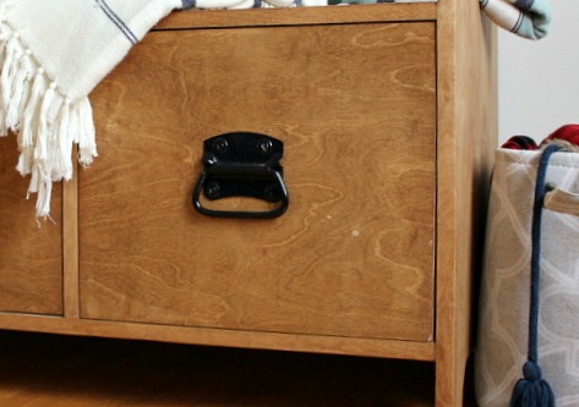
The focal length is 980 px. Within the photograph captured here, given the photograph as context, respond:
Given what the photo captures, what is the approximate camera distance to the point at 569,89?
1504mm

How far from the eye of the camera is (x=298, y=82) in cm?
109

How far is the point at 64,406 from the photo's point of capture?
47.1 inches

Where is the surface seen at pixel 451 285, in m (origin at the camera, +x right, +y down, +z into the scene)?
(0.17, 0.09, 1.06)

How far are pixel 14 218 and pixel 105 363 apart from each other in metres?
0.32

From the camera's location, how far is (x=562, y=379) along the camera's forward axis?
1111 millimetres

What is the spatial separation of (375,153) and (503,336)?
261 mm

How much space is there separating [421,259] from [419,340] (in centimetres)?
9

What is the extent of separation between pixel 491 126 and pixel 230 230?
1.61 ft

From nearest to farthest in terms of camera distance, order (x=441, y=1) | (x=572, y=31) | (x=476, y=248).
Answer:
(x=441, y=1) → (x=476, y=248) → (x=572, y=31)

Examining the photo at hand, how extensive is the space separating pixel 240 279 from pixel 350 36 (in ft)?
0.99

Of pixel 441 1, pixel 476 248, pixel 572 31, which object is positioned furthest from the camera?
pixel 572 31

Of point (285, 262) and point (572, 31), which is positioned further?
point (572, 31)

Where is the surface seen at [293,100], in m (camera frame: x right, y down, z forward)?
(0.00, -0.12, 1.10)

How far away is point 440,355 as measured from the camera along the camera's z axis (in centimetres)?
108

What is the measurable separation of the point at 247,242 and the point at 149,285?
0.13m

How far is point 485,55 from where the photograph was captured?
1.35 m

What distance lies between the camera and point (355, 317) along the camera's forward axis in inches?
43.3

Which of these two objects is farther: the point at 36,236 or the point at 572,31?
the point at 572,31

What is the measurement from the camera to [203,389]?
1.29 meters

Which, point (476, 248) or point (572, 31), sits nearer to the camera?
point (476, 248)

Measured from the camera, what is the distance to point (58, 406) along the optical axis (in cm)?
120

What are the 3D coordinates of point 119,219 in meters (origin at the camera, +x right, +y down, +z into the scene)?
(-0.20, 0.02, 1.16)
